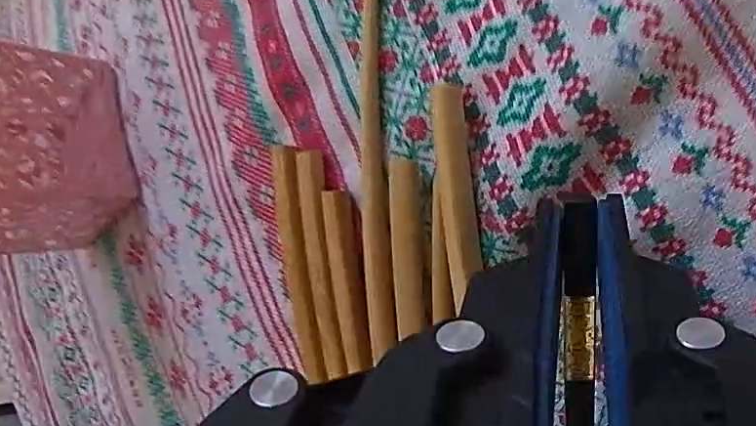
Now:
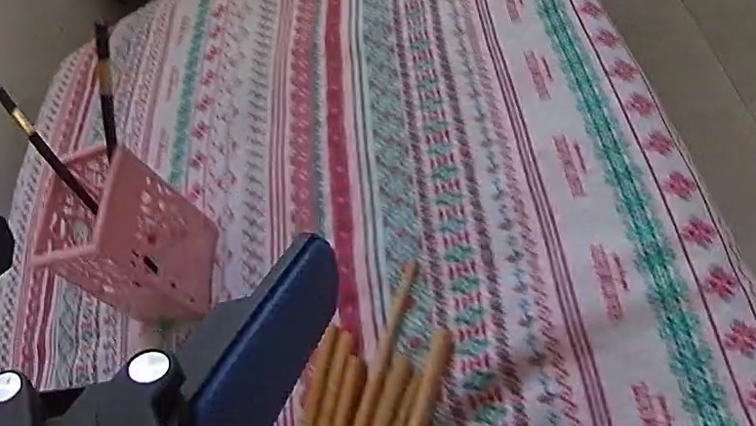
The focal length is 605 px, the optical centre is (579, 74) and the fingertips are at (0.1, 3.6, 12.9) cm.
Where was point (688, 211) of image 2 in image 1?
out of view
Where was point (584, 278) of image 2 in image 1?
out of view
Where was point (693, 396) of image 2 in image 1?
out of view
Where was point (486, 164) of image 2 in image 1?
out of view
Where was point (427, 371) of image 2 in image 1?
[445, 174]
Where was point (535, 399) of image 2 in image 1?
[668, 170]
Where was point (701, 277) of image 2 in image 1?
out of view
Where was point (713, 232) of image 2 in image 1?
out of view
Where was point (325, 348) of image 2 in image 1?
[282, 188]
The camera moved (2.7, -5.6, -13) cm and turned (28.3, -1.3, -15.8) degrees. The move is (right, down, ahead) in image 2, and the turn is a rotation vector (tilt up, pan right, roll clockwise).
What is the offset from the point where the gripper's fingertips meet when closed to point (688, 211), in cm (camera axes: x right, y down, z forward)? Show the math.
In image 1: out of view, so can't triangulate
Estimated depth ≈ 28.2 cm
Right of the camera ≈ 5.2 cm
Down from the camera ≈ 6.6 cm
Offset = (right, down, depth) − fingertips = (5.2, 6.6, 28.2) − (0.1, 3.6, 12.9) = (5.1, 3.0, 15.3) cm
Is that point where the fingertips would close? no
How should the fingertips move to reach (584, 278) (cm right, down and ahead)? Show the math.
In image 1: out of view, so can't triangulate
Estimated depth ≈ 26.7 cm
Right of the camera ≈ 0.2 cm
Down from the camera ≈ 9.4 cm
Offset = (right, down, depth) − fingertips = (0.2, 9.4, 26.7) − (0.1, 3.6, 12.9) = (0.1, 5.8, 13.8) cm
Is that point where the fingertips would close? no
